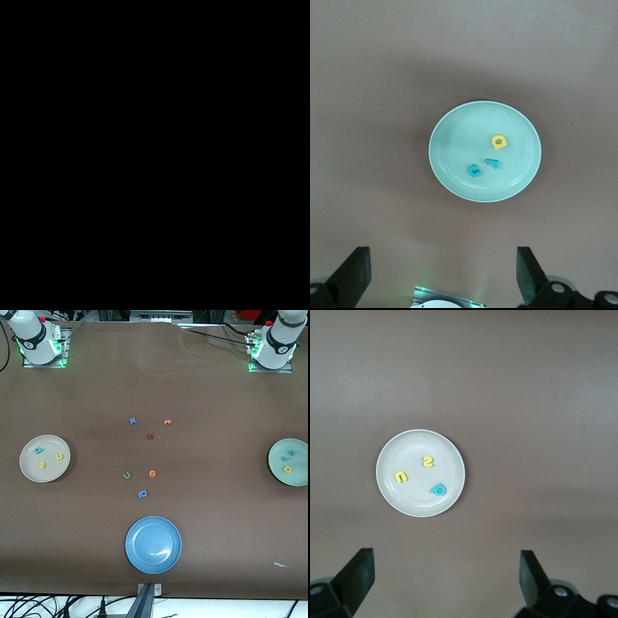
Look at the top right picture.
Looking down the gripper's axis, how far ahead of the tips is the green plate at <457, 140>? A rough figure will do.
299 mm

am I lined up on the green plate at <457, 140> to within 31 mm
no

